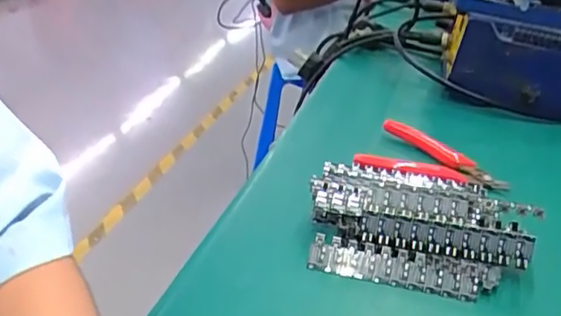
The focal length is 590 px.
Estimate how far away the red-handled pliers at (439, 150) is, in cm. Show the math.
Opposite edges: (383, 121), (507, 189)
True span across the view ≈ 12.2 cm
Apparent span = √((507 - 383)² + (189 - 121)²) = 141 px
Distance from the camera = focal length · true span / apparent span = 590 · 12.2 / 141 = 51.0 cm
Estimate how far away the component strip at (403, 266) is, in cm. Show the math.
Opposite edges: (309, 251), (496, 287)
True span across the view ≈ 12.4 cm
Apparent span = √((496 - 309)² + (287 - 251)²) = 190 px
Distance from the camera = focal length · true span / apparent span = 590 · 12.4 / 190 = 38.5 cm
